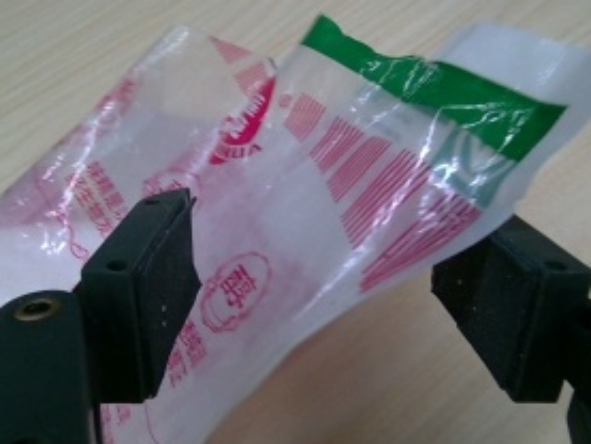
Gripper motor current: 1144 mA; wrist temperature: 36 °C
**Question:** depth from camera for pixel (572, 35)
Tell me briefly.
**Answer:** The camera sees pixel (572, 35) at a depth of 20.5cm.

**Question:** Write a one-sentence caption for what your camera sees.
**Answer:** A crinkled, see-through wrapper with red printing and a green end sits between two black gripper fingers above a pale wood-grain surface.

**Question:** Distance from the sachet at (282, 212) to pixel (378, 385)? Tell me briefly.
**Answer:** Pixel (378, 385) and the sachet at (282, 212) sit about 6.8cm from each other.

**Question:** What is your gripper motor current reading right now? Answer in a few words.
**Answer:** 1144 mA

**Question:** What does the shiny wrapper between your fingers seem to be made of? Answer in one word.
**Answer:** Plastic

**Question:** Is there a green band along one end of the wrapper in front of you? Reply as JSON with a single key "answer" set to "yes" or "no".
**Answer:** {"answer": "yes"}

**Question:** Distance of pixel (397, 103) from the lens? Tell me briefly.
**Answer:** The camera is separated from pixel (397, 103) by 10.2cm.

